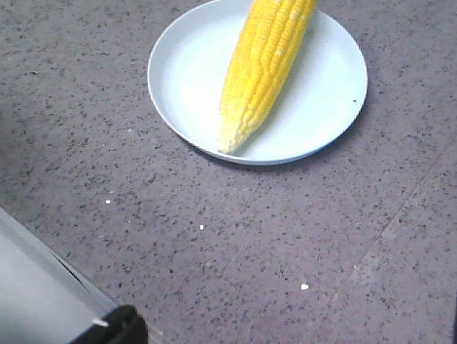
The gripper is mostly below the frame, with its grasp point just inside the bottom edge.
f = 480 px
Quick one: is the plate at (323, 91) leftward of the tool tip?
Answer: no
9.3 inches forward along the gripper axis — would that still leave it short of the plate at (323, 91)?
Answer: yes
